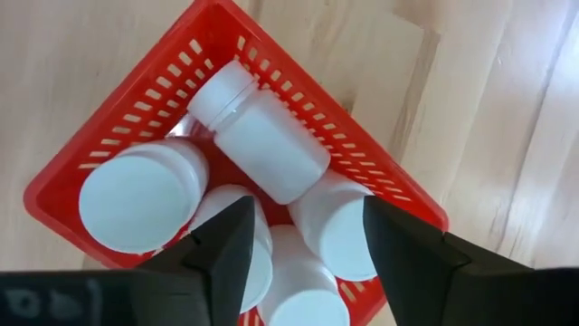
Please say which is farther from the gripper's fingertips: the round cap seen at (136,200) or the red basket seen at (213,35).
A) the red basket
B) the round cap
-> A)
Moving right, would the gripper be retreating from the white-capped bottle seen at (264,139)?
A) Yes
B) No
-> A)
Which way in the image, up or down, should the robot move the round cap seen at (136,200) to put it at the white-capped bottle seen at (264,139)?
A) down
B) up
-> B)
